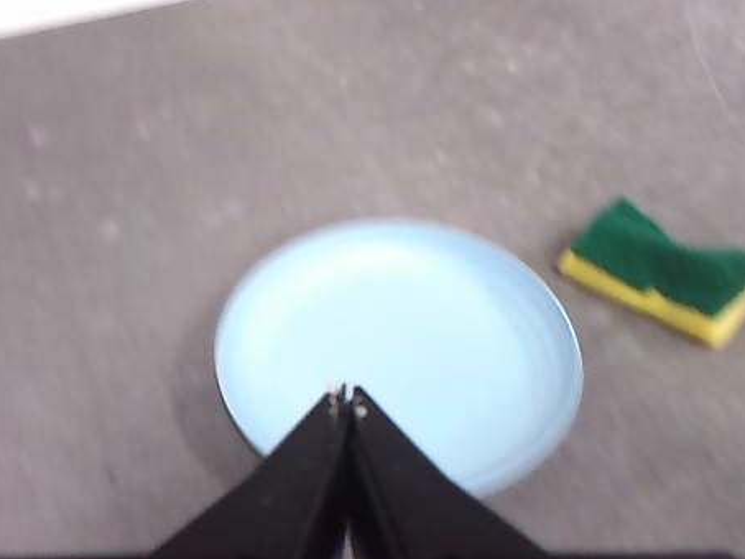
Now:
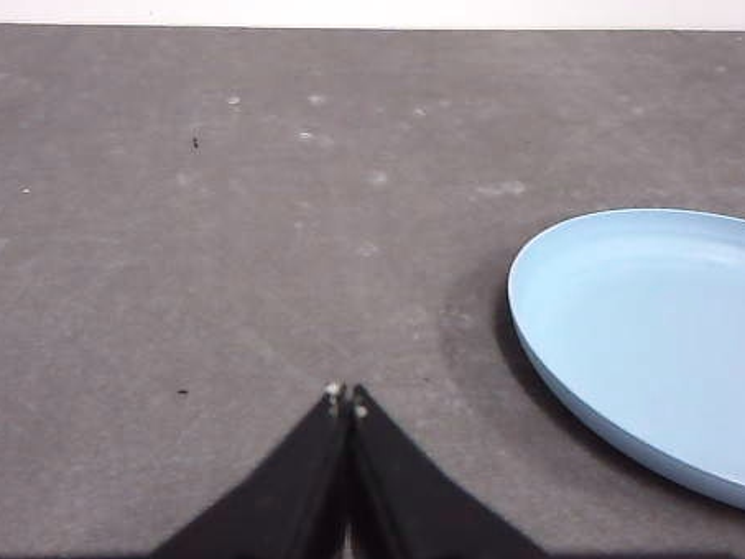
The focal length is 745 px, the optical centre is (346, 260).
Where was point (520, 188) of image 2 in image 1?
[238, 207]
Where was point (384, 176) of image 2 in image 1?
[114, 226]
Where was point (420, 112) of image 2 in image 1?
[143, 130]
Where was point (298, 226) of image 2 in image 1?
[38, 311]
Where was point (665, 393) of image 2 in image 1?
hidden
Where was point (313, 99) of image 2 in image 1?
[36, 138]
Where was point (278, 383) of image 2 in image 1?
[39, 497]
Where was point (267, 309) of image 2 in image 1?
[20, 420]
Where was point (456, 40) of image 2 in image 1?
[173, 17]
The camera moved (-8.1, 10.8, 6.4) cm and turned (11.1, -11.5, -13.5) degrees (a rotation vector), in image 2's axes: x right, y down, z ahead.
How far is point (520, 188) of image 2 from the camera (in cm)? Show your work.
Same point in image 1: (238, 207)
Lens distortion: small
With the camera's turn undone = (238, 207) rotated by (-11.1, 11.5, 13.5) degrees = (386, 345)
Shift in y = 345 - 188 = 157 px
Pixels from centre = 345 - 260 = 85 px
Depth = (focal length * move down - pixels from centre * move ahead) / shift = (745 * 10.8 - 85 * 6.4) / 157 = (8046 - 544) / 157 = 7502 / 157 = 47.8 cm
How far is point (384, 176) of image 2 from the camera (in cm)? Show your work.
Same point in image 1: (114, 226)
Lens distortion: small
With the camera's turn undone = (114, 226) rotated by (-11.1, 11.5, 13.5) degrees = (266, 334)
Shift in y = 334 - 176 = 158 px
Pixels from centre = 334 - 260 = 74 px
Depth = (focal length * move down - pixels from centre * move ahead) / shift = (745 * 10.8 - 74 * 6.4) / 158 = (8046 - 473.6) / 158 = 7572.4 / 158 = 47.9 cm
